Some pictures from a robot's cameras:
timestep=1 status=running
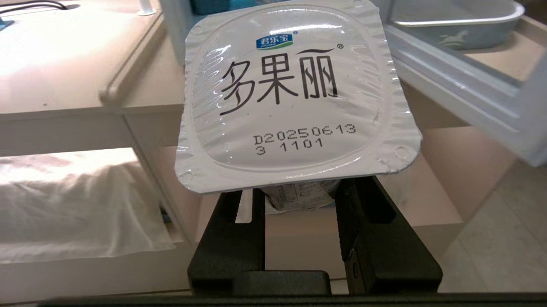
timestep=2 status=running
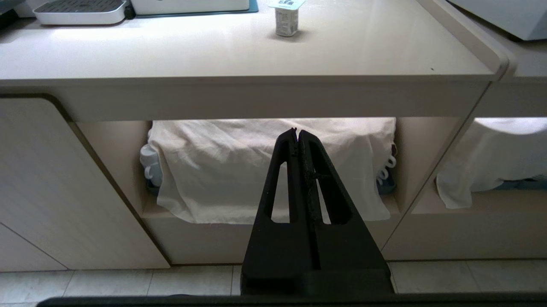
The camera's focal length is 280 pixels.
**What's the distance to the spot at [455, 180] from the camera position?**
Close to 875 millimetres.

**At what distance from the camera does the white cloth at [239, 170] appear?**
Depth: 832 millimetres.

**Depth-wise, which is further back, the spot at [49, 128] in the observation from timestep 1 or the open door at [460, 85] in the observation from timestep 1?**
Farther: the spot at [49, 128] in the observation from timestep 1

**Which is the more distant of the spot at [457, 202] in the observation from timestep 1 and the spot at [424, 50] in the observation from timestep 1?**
The spot at [457, 202] in the observation from timestep 1 is further away.

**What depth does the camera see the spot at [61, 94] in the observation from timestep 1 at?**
Its depth is about 498 millimetres.

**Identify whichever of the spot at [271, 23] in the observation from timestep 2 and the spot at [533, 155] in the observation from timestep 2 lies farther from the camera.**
The more distant is the spot at [533, 155] in the observation from timestep 2.

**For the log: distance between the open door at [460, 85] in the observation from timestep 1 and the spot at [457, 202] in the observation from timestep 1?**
The distance is about 632 millimetres.

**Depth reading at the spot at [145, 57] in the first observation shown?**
Close to 569 millimetres.

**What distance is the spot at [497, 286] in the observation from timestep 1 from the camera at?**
Estimated at 1081 millimetres.

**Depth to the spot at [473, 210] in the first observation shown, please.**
Roughly 784 millimetres from the viewpoint.

